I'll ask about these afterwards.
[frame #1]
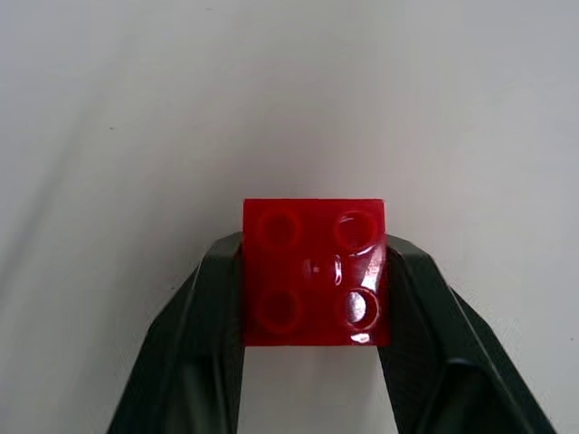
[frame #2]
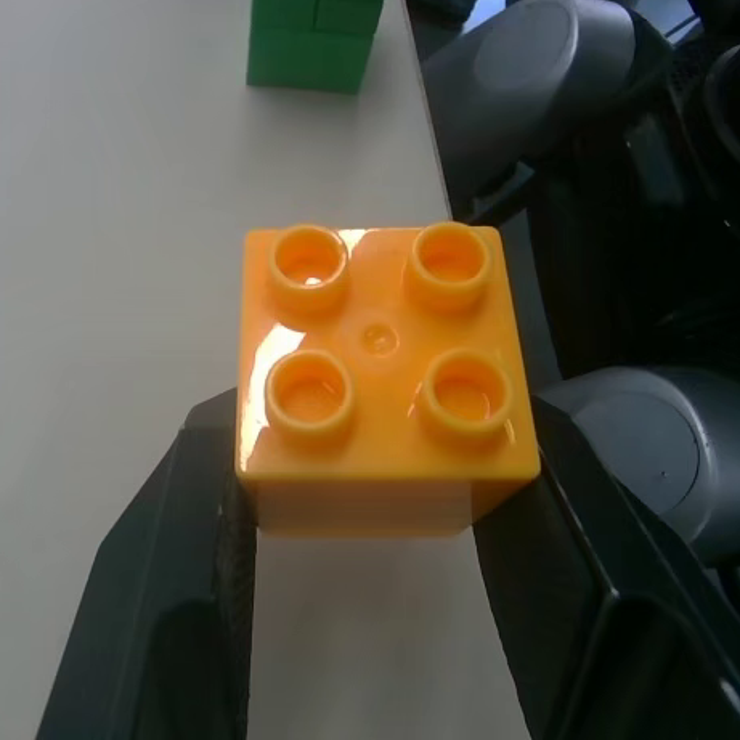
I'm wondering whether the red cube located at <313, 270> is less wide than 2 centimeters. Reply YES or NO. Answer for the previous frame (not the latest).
NO
